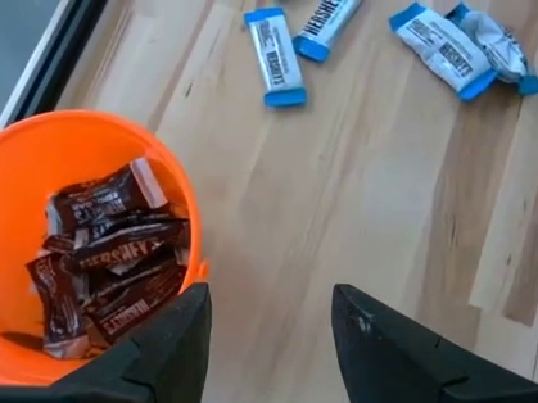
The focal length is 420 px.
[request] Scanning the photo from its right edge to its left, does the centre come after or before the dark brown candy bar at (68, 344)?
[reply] before
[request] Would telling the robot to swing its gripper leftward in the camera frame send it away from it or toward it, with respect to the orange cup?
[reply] toward it
